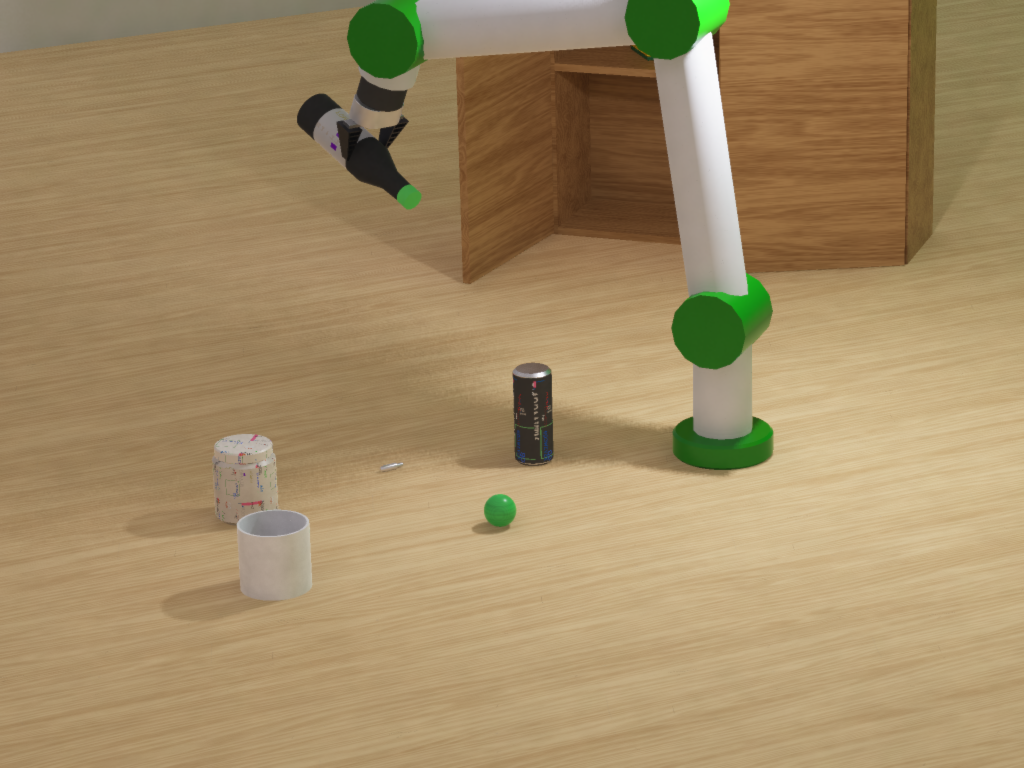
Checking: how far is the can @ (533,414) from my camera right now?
about 451 centimeters
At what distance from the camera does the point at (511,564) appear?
about 422 centimeters
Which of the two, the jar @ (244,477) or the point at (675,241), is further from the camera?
the point at (675,241)
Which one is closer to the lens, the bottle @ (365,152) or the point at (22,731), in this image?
the point at (22,731)
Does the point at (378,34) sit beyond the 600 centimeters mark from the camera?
no
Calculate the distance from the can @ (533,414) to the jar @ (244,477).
about 43 centimeters
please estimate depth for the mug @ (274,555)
about 411 centimeters
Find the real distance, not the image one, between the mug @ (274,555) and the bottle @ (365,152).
about 73 centimeters
